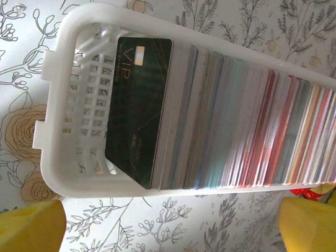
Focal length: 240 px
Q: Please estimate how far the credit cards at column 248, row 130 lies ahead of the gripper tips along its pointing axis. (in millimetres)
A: ~71 millimetres.
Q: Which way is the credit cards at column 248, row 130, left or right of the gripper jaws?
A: Right.
